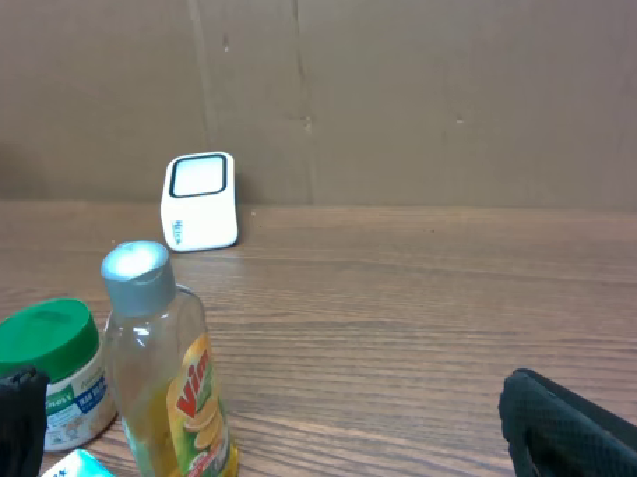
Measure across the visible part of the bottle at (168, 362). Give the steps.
Actual span ≈ 5.3 cm
Edges: (106, 377), (212, 352)
Span in the image = √((212 − 106)² + (377 − 352)²) = 109 px
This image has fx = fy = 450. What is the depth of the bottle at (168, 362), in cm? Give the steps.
Depth = focal length × actual span ÷ span in the image = 450 × 5.3 ÷ 109 = 21.9 cm
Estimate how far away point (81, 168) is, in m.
0.76
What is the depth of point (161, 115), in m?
0.67
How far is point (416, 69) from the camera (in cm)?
54.0
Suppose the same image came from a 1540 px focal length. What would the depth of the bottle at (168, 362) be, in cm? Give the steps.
Depth = focal length × actual span ÷ span in the image = 1540 × 5.3 ÷ 109 = 74.9 cm
